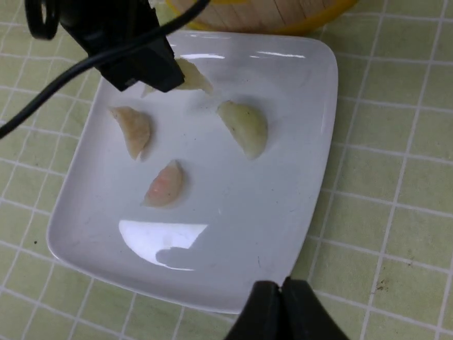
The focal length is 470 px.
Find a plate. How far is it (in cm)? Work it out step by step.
Position in the image: (216, 243)
Edges: (156, 298), (236, 34)
Size in pixels = √((236 − 156)² + (298 − 34)²) = 276 px
Real size ≈ 23.5 cm
Depth = focal length × real size ÷ size in pixels = 470 × 23.5 ÷ 276 = 40.0 cm
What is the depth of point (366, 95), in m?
0.380
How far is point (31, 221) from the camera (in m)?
0.456
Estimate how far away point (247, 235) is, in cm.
37.5
